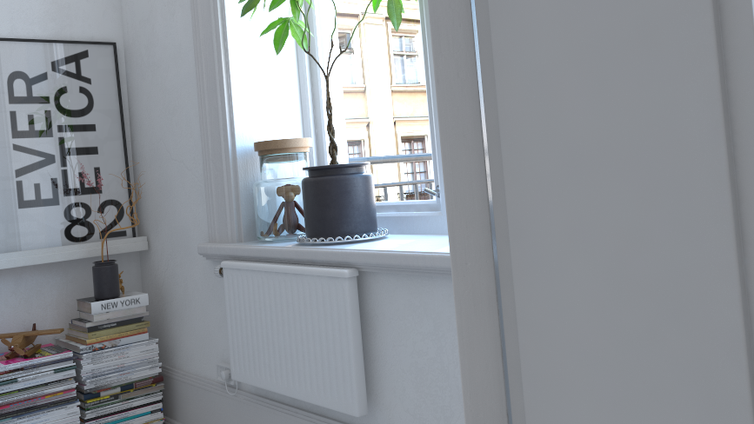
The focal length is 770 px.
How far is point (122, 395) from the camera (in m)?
2.976
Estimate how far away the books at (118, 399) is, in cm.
300.2
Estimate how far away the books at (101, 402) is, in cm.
290.5
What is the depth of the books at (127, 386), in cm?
297.4
